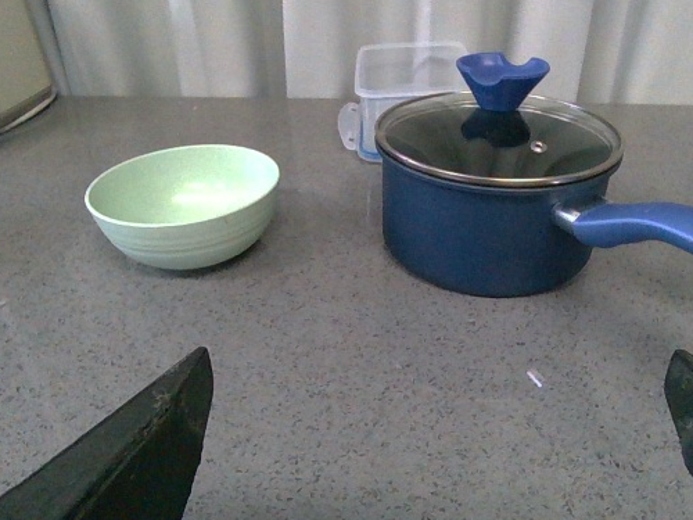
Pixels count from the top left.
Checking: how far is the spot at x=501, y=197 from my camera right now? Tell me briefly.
It's roughly 314mm from the lens.
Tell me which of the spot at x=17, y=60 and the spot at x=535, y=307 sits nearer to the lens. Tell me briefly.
Should be the spot at x=535, y=307.
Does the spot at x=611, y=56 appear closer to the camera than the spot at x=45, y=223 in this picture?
No
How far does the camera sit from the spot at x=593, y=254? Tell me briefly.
Approximately 400mm.
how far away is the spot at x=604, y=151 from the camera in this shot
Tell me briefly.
It's roughly 339mm from the lens.
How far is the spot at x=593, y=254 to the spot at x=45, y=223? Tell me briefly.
roughly 441mm
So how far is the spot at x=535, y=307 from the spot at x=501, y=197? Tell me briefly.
Estimated: 84mm.
